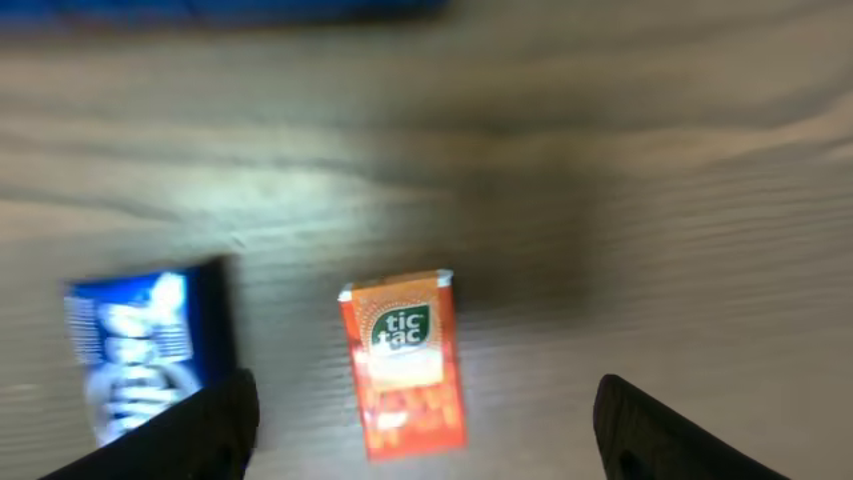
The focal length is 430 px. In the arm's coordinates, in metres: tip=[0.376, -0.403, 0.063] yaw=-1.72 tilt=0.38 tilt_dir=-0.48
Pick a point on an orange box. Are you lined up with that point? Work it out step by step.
Orange box: pixel (401, 363)
Spot straight below the gripper: (400, 321)
Error right in the picture ≈ 0.001 m
Error up in the picture ≈ -0.015 m
Picture right, in the arm's axes = (cos(yaw), sin(yaw)) = (cos(-1.72), sin(-1.72)) = (-0.149, -0.989)
Picture up, in the arm's axes = (-sin(yaw), cos(yaw)) = (0.989, -0.149)
Move = error right * picture right + error up * picture up = 0.001 * (-0.149, -0.989) + (-0.015) * (0.989, -0.149) = (-0.015, 0.001) m
Goal = tip + move = (0.376, -0.403) + (-0.015, 0.001) = (0.361, -0.402) m
Length of the move = sqrt((-0.015)^2 + 0.001^2) = 0.015 m
Lined up (within 0.02 m)? 0.015 < 0.02, so yes
